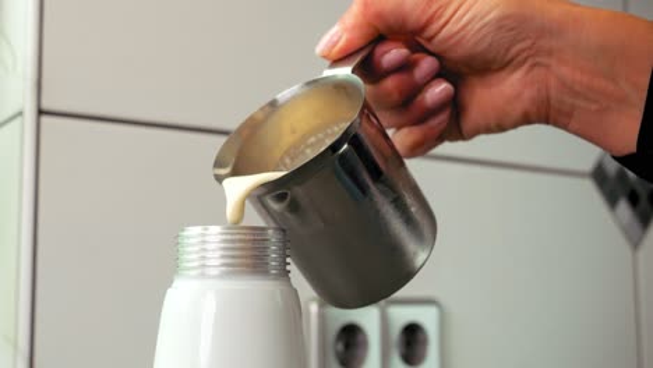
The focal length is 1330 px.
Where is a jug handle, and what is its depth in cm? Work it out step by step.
Pixel: (349, 60)
Edges: (323, 75), (378, 41)
Size in pixels = √((378 - 323)² + (75 - 41)²) = 65 px
Actual size ≈ 3.0 cm
Distance = focal length × actual size / size in pixels = 1330 × 3.0 / 65 = 61.4 cm
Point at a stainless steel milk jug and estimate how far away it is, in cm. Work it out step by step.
Pixel: (334, 187)
Edges: (283, 92), (392, 293)
Size in pixels = √((392 - 283)² + (293 - 92)²) = 229 px
Actual size ≈ 9.7 cm
Distance = focal length × actual size / size in pixels = 1330 × 9.7 / 229 = 56.3 cm
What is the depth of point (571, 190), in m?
0.84
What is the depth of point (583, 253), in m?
0.84
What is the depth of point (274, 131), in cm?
58.6
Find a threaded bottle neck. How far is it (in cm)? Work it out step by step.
Pixel: (232, 251)
Edges: (177, 251), (286, 251)
Size in pixels = 286 - 177 = 109 px
Actual size ≈ 4.2 cm
Distance = focal length × actual size / size in pixels = 1330 × 4.2 / 109 = 51.2 cm
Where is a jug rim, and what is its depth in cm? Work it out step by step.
Pixel: (274, 106)
Edges: (214, 161), (364, 87)
Size in pixels = √((364 - 214)² + (161 - 87)²) = 167 px
Actual size ≈ 7.3 cm
Distance = focal length × actual size / size in pixels = 1330 × 7.3 / 167 = 58.1 cm
